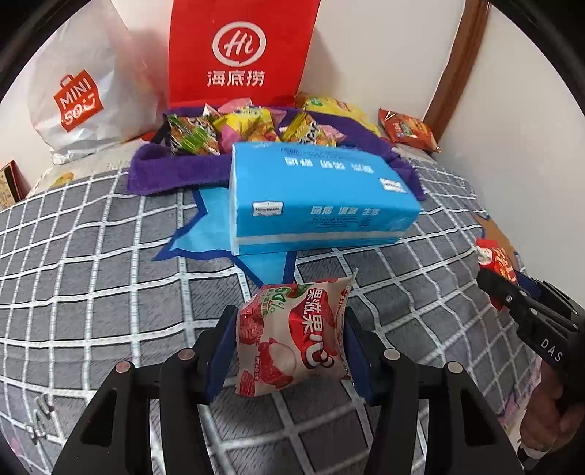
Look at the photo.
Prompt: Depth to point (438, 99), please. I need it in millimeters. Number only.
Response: 436

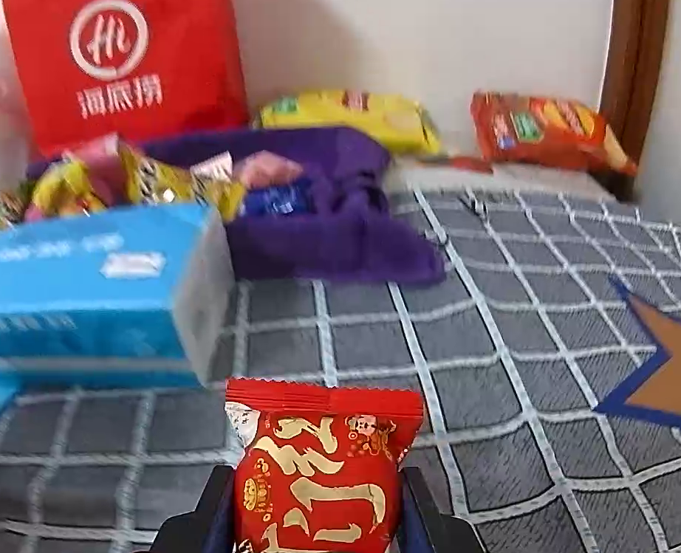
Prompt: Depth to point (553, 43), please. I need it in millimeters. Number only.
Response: 475

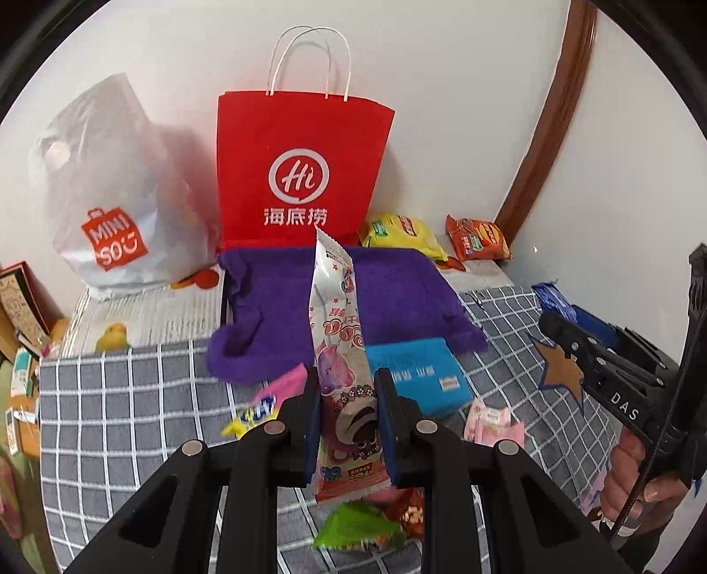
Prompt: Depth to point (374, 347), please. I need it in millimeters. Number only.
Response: 280

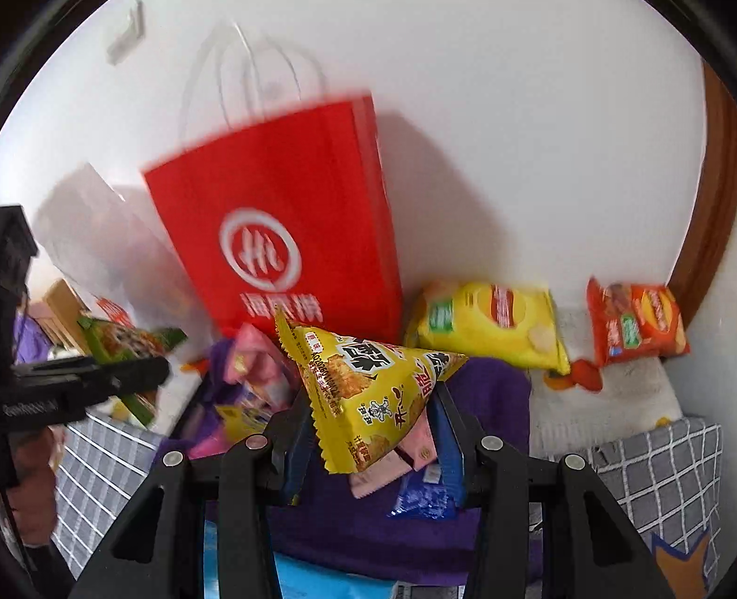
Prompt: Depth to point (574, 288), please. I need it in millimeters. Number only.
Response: 329

